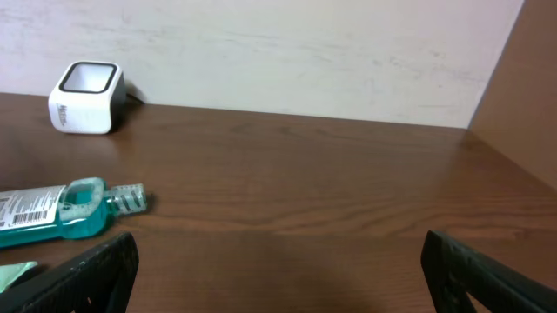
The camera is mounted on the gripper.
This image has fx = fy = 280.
Distance of the surface at (523, 58) from the lens?
a: 51.9 cm
b: 246.4 cm
c: 536.9 cm
d: 113.0 cm
a

need distance the surface at (311, 29) to the surface at (540, 44)
a: 40.0 cm
b: 12.6 cm
c: 7.1 cm
d: 22.5 cm
a

How far back from the lens is the surface at (540, 44)?
a: 32.1 cm
b: 114.3 cm
c: 49.0 cm
d: 74.9 cm
c

in the picture how much farther away the surface at (414, 40) is than the surface at (30, 232)
a: 29.1 cm
b: 14.3 cm
c: 59.5 cm
d: 121.6 cm
a

